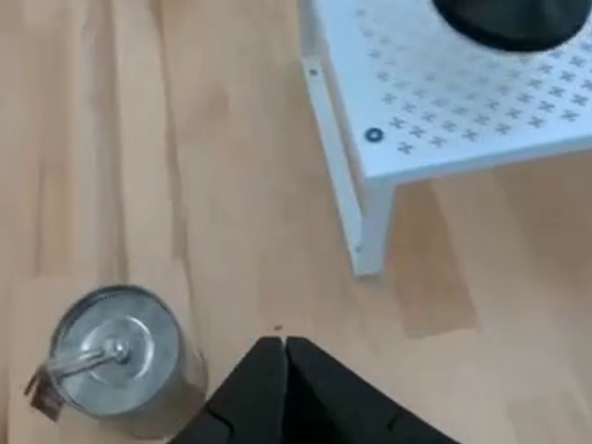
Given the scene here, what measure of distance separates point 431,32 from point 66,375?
27.4 centimetres

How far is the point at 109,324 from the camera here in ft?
1.012

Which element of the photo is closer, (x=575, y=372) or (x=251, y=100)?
(x=575, y=372)

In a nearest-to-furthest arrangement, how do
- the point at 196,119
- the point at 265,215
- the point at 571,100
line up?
the point at 571,100 → the point at 265,215 → the point at 196,119

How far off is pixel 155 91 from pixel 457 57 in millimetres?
281

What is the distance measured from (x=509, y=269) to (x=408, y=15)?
184mm

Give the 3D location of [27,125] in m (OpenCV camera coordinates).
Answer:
(-0.244, -0.088, 0.498)

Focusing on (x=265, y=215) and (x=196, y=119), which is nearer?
(x=265, y=215)

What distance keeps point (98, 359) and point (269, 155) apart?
0.228 meters

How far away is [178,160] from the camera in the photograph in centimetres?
46.9

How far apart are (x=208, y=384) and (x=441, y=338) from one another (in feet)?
0.517

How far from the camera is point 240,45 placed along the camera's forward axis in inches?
20.69

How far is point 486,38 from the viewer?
27.1 cm

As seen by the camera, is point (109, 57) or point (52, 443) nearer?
point (52, 443)

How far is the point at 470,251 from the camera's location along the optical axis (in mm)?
418

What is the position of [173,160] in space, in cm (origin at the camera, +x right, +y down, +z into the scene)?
(-10.3, -5.0, 46.9)

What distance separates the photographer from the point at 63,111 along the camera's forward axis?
1.651ft

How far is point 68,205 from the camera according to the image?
1.489 feet

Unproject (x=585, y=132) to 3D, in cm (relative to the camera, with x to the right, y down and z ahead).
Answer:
(13.6, -4.2, 29.5)

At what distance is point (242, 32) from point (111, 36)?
0.128m

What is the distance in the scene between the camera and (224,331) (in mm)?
397

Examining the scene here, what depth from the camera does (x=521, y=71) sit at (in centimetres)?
31.5

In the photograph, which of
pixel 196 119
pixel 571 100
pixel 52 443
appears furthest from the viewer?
pixel 196 119
